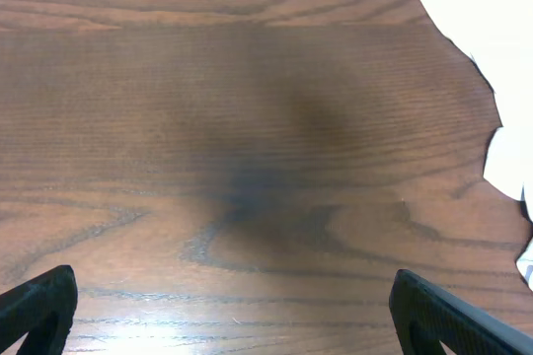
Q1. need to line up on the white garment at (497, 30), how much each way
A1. Right by 25.9 centimetres, up by 7.2 centimetres

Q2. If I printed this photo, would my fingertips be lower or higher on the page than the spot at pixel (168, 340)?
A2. Higher

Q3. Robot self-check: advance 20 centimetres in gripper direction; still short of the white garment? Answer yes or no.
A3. Yes

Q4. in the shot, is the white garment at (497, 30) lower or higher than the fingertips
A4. Higher

